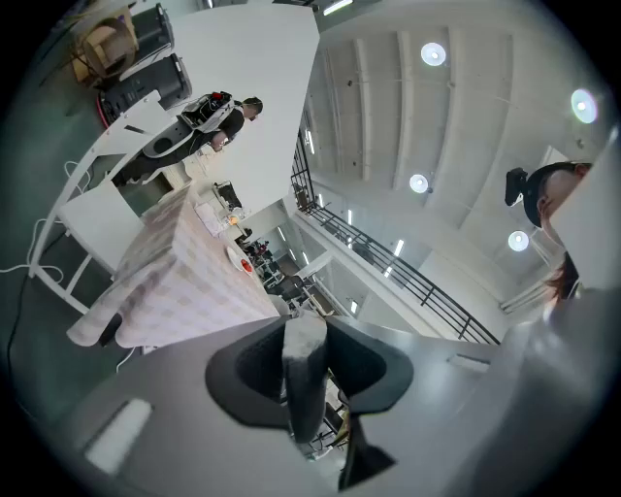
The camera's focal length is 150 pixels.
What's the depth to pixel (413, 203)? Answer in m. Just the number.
4.13
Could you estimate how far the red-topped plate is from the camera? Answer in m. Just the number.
0.77
